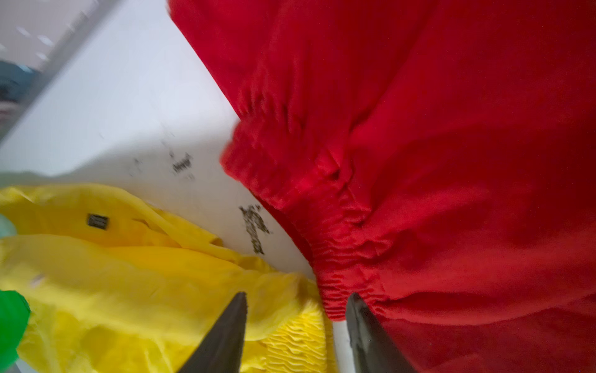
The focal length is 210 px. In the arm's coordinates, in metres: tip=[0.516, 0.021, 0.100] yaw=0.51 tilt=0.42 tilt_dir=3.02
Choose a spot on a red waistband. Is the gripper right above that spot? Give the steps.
Red waistband: at (338, 258)
Spot straight below the gripper: (321, 245)
Error right in the picture ≈ 0.013 m
Error up in the picture ≈ -0.006 m
Picture right, in the arm's axes = (cos(yaw), sin(yaw)) = (cos(0.51), sin(0.51)) = (0.873, 0.488)
Picture up, in the arm's axes = (-sin(yaw), cos(yaw)) = (-0.488, 0.873)
Move = error right × picture right + error up × picture up = 0.013 × (0.873, 0.488) + (-0.006) × (-0.488, 0.873) = (0.014, 0.001) m
New position = tip + move = (0.516, 0.021) + (0.014, 0.001) = (0.530, 0.022) m
Length of the move = √(0.014² + 0.001²) = 0.014 m
Lined up (within 0.02 m)? 0.014 < 0.02, so yes
